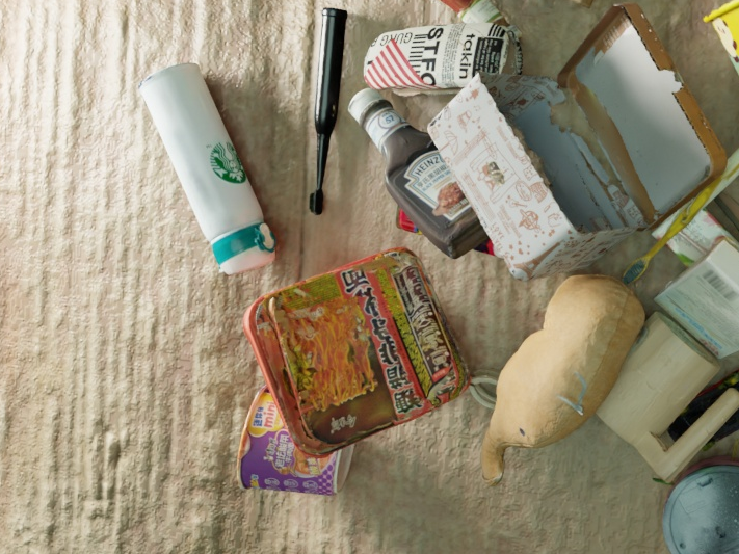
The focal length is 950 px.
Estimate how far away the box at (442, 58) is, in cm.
92.5
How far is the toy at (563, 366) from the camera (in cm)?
87.0
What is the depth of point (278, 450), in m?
0.93
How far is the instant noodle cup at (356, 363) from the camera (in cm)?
93.4
